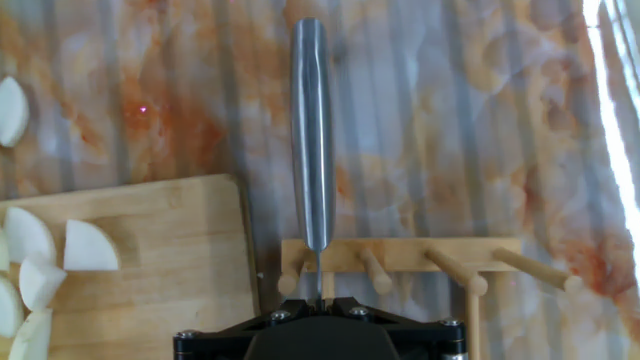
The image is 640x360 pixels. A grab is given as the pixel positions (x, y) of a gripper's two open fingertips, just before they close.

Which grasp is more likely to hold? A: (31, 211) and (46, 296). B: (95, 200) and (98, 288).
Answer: B

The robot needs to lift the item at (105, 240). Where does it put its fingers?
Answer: [[90, 201], [103, 287]]

